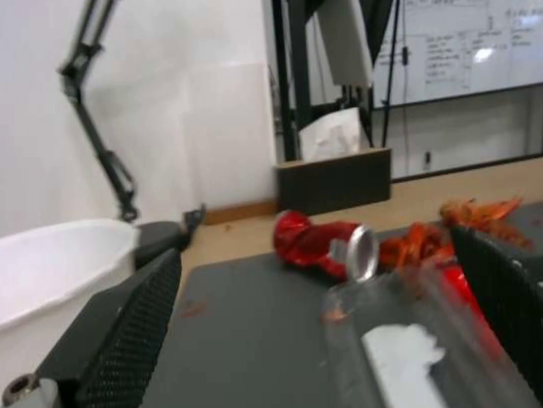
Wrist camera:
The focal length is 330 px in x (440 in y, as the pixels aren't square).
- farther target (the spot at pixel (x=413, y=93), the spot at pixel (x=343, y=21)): The spot at pixel (x=413, y=93)
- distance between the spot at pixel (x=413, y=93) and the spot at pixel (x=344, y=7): 1.522 m
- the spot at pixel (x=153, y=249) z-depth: 0.543 m
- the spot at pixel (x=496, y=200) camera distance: 0.544 m
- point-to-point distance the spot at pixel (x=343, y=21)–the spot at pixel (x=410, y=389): 1.222 m
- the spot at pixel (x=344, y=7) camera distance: 1.212 m
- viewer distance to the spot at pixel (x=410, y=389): 0.227 m
